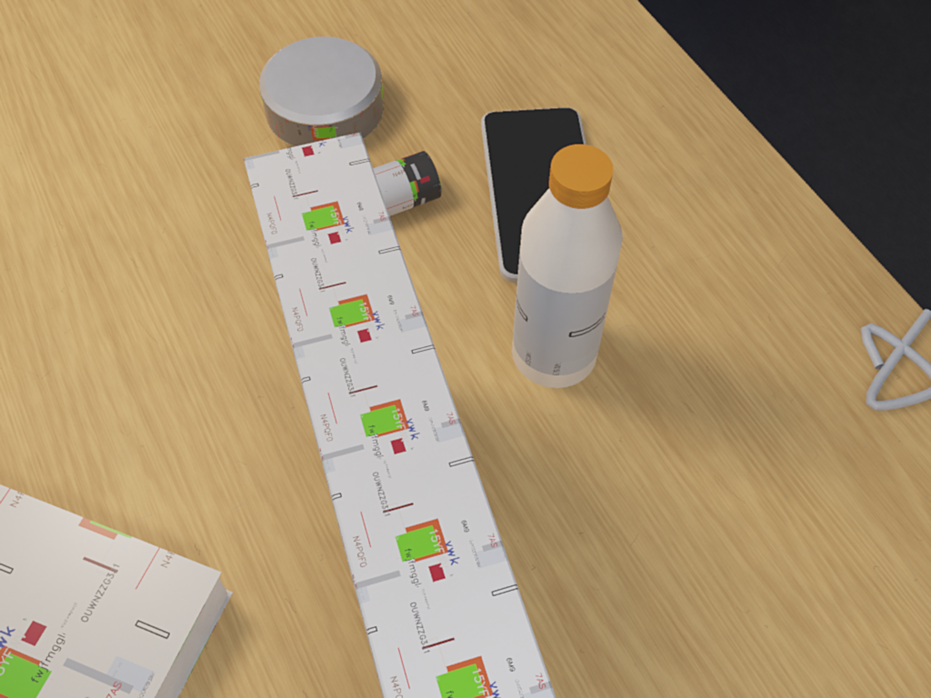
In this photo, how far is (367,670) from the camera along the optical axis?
0.54 m

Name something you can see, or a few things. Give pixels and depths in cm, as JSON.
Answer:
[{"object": "can", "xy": [322, 91], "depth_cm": 71.0}]

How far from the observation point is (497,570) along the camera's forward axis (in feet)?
1.18

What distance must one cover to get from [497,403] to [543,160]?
0.19 meters

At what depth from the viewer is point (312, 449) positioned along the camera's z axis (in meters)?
0.61

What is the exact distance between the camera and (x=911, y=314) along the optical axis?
0.66 meters

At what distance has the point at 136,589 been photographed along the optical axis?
1.731 ft

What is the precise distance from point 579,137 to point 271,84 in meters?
0.22

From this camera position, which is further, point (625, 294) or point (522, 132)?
point (522, 132)

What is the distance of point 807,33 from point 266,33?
1.24 metres

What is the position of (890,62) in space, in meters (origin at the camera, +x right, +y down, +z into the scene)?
(0.704, -0.475, 1.719)

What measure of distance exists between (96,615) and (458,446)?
0.25m

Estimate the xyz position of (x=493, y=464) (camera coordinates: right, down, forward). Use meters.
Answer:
(0.016, 0.067, 0.601)

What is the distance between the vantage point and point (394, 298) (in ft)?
1.38

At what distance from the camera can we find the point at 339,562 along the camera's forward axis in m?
0.57

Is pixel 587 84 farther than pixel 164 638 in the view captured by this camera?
Yes

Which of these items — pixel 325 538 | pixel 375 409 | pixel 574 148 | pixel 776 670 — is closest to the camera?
pixel 375 409

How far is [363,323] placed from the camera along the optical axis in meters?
0.41
